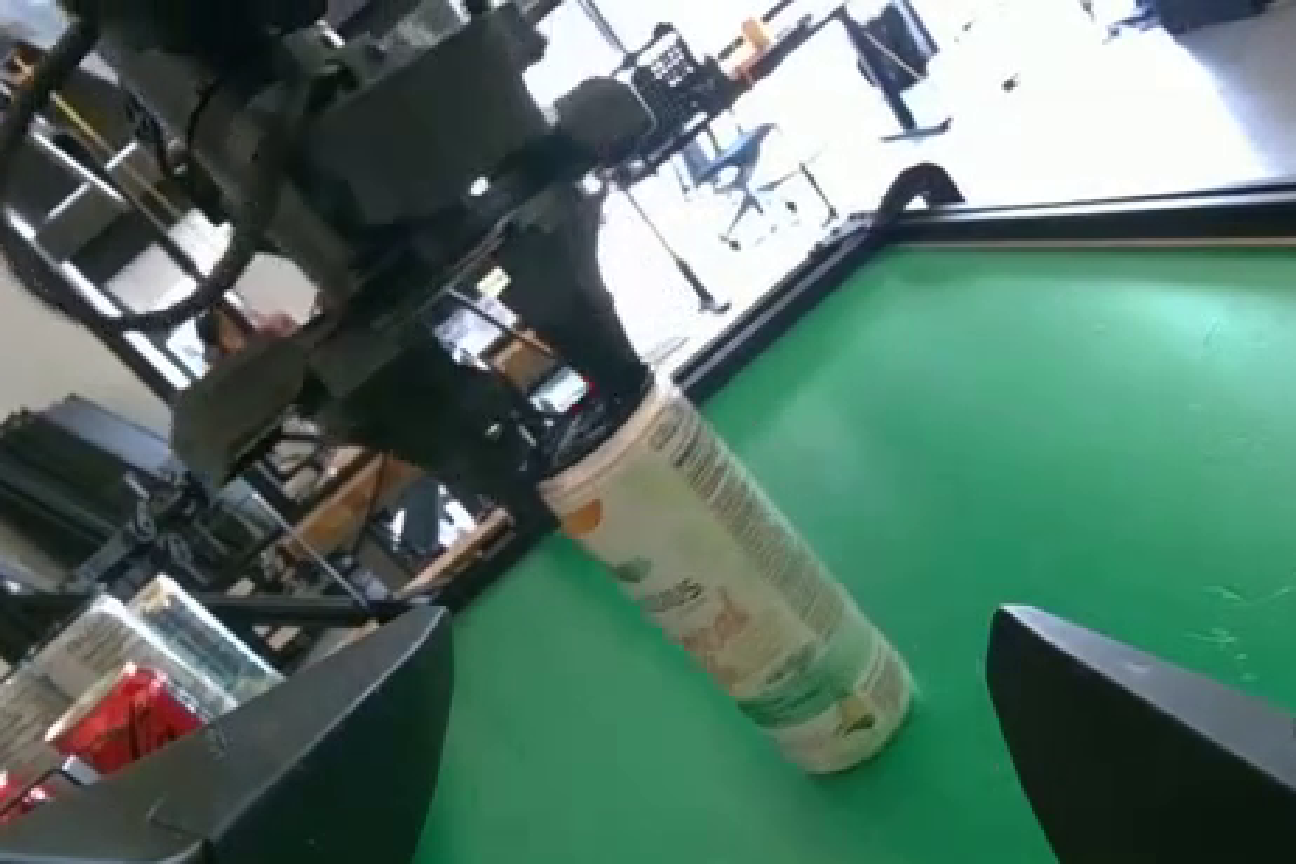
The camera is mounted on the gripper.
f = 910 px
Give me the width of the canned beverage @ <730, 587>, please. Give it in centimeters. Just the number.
5.4

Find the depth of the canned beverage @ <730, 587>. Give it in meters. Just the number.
0.296

